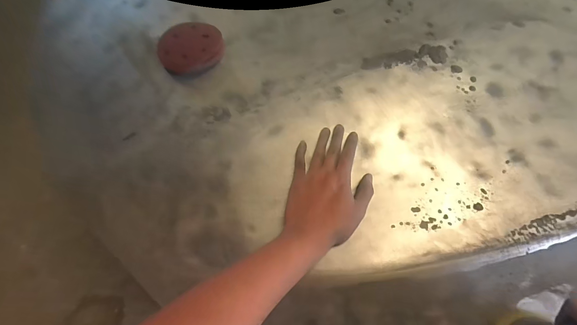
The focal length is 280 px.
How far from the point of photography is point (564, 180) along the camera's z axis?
40.8cm

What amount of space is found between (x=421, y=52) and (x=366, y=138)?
20.9 centimetres

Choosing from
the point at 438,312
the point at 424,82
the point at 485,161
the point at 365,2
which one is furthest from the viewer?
the point at 365,2

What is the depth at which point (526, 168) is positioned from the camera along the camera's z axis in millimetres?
419

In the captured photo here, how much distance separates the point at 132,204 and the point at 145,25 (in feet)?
1.257

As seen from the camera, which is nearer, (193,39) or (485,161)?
(485,161)

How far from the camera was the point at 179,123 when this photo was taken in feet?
1.573

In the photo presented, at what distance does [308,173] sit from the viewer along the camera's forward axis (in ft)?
1.347

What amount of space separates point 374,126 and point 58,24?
747mm

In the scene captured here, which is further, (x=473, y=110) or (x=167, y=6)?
(x=167, y=6)

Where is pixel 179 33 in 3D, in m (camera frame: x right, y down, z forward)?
(-0.207, -0.247, 0.528)

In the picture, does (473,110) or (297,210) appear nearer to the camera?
(297,210)

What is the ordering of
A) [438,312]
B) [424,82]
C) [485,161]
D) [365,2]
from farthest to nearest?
[365,2], [424,82], [485,161], [438,312]

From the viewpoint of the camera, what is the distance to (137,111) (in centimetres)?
49.9

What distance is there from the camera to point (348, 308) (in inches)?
14.64

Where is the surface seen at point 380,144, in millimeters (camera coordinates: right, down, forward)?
(147, -29, 444)

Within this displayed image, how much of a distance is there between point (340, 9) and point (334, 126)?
27.9 centimetres

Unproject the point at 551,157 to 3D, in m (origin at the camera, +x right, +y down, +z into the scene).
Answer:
(0.408, -0.008, 0.429)

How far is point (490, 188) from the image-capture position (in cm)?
40.7

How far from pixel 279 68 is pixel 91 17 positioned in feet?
1.567

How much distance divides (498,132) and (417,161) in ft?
0.494

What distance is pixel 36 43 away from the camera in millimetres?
650
